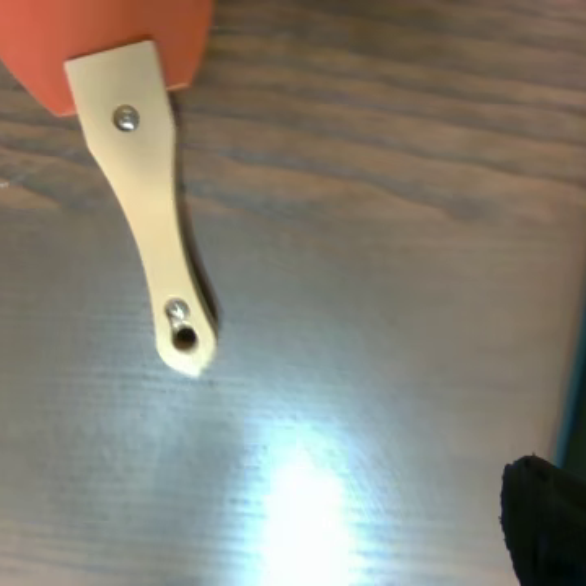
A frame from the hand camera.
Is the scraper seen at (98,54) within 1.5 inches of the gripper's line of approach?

Nope.

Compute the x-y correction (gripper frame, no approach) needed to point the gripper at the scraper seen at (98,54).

2 inches left, 3 inches up.

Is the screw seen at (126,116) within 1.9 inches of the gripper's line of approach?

Nope.

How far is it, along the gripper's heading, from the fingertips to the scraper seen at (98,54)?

Around 6 inches.

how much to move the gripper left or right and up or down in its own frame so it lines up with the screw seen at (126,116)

2 inches left, 2 inches up.

